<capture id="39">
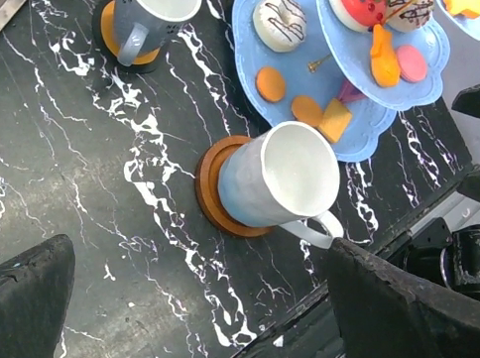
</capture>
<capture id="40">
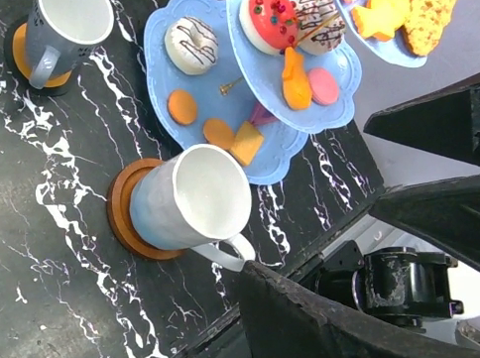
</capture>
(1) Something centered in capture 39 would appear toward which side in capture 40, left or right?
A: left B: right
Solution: A: left
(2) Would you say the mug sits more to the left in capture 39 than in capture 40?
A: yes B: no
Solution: B: no
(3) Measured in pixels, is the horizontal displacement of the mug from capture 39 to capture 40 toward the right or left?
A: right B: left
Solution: B: left
